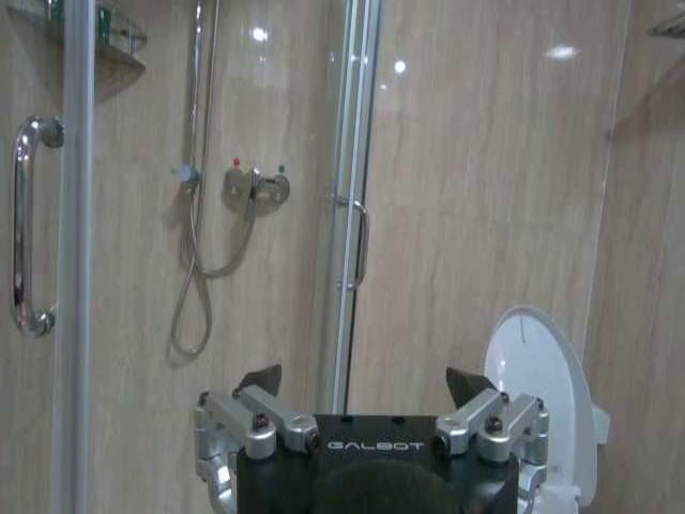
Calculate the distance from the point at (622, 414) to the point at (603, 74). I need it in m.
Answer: Approx. 0.981 m
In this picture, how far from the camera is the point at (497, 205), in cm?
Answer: Approx. 130.1 cm
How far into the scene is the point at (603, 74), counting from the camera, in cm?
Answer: Approx. 138.9 cm
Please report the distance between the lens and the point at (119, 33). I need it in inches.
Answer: Approx. 39.6 in
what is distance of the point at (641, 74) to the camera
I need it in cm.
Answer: Approx. 131.7 cm
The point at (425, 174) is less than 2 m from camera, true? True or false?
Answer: True
